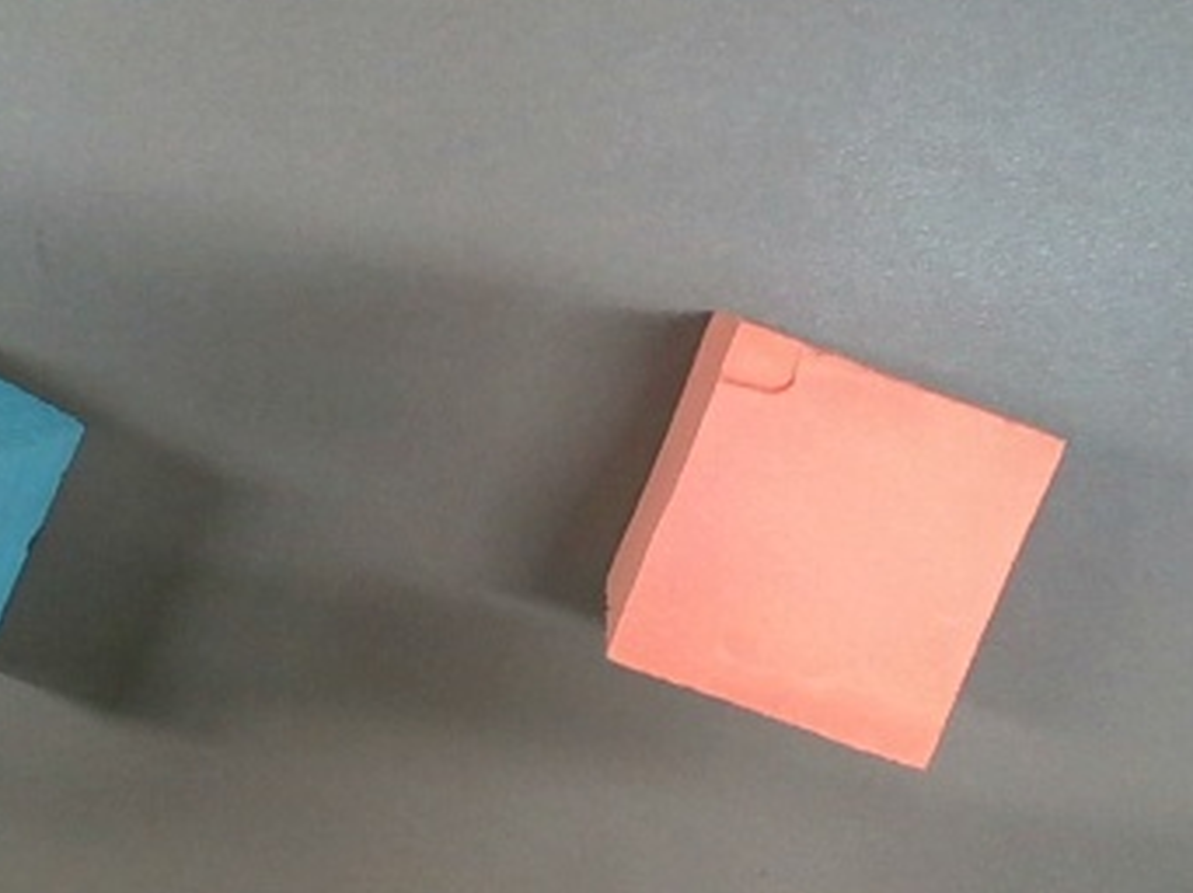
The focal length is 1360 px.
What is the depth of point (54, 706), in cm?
30.0
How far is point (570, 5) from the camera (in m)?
0.273
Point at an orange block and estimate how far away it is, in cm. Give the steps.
Pixel: (835, 518)
Edge pixels: (760, 713), (887, 377)
Size in the image = √((887 − 760)² + (713 − 377)²) = 359 px
Physical size ≈ 6.1 cm
Depth = focal length × physical size ÷ size in the image = 1360 × 6.1 ÷ 359 = 23.1 cm
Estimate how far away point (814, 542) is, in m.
0.227
